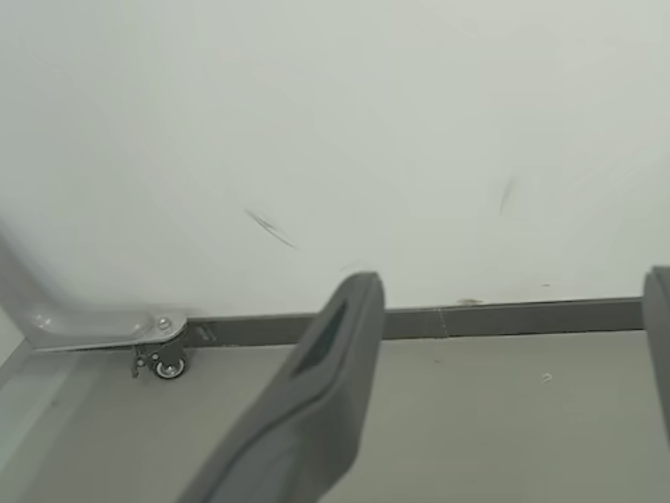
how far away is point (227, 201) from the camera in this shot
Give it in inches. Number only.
28
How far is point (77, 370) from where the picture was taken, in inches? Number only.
36
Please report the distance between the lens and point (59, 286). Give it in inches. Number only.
34
